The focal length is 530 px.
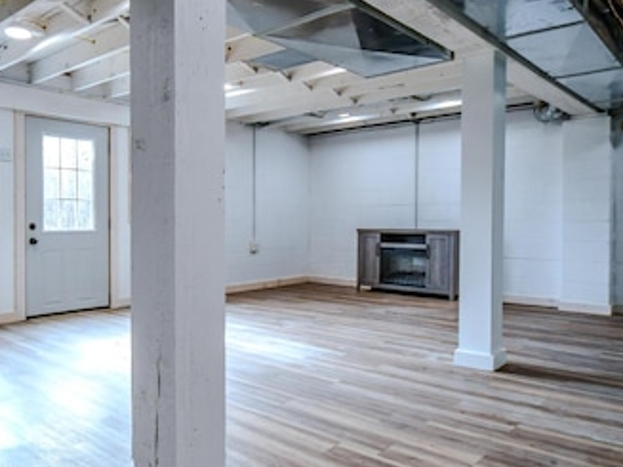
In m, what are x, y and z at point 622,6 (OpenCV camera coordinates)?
(1.99, -1.50, 3.85)

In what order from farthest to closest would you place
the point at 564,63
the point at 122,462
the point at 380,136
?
the point at 380,136, the point at 564,63, the point at 122,462

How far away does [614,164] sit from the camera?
21.9ft

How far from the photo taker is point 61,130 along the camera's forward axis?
5.43m

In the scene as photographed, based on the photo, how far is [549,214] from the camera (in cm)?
708

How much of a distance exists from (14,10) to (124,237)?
10.4ft

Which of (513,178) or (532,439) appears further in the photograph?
(513,178)

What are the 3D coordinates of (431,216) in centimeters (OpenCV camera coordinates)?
(162, -25, 785)

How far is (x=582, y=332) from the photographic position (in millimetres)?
5478

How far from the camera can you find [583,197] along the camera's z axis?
662 centimetres

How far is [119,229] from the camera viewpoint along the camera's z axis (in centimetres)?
596

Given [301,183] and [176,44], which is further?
[301,183]

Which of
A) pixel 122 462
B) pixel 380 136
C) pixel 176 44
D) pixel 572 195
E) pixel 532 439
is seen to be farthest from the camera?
pixel 380 136

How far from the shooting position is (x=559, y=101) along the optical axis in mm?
5793

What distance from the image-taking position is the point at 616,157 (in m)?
6.67

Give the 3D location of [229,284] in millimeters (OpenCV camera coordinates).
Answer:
(-1207, 731, 7501)

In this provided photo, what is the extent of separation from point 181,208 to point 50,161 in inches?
176

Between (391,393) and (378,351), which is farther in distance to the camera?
(378,351)

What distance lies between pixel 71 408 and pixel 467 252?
2.89 meters

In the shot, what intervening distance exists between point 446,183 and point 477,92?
3786 millimetres

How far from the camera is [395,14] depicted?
3.21m

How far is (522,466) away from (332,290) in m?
5.51

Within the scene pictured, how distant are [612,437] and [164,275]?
249 centimetres
